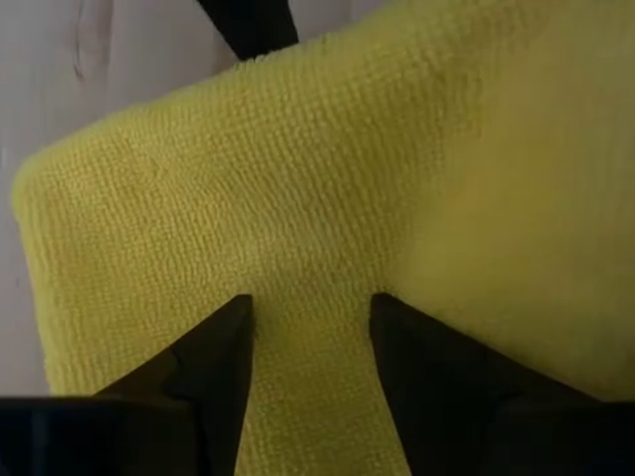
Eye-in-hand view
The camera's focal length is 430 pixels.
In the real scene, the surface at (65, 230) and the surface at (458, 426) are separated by 10.0 centimetres, point to point.
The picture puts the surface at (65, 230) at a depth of 10.6 centimetres.
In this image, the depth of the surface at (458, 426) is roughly 6.8 centimetres.
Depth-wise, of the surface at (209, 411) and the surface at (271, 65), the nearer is the surface at (209, 411).
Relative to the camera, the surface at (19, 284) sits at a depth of 13.7 centimetres.
